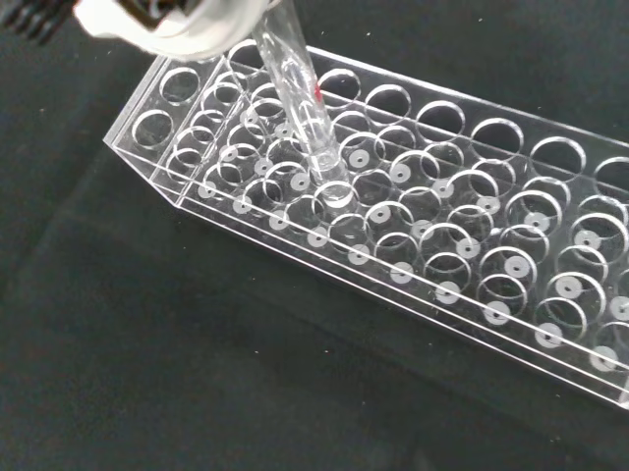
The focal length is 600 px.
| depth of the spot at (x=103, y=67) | 387 mm |
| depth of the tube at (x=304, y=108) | 234 mm |
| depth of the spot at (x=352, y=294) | 301 mm |
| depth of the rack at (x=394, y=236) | 304 mm |
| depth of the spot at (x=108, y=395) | 308 mm |
